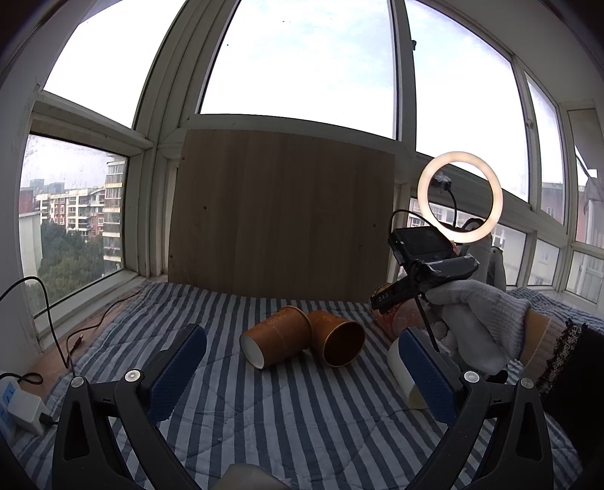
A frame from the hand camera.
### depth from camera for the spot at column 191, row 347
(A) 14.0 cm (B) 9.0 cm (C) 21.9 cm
(B) 9.0 cm

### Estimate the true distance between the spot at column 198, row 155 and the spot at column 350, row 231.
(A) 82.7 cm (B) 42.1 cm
(B) 42.1 cm

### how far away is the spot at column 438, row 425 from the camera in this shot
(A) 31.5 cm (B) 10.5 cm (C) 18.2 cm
(C) 18.2 cm

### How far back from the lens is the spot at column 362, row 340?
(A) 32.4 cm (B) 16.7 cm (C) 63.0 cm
(A) 32.4 cm

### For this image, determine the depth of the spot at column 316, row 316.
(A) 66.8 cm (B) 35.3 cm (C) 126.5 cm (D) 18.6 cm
(B) 35.3 cm

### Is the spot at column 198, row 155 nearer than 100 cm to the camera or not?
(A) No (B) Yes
(B) Yes

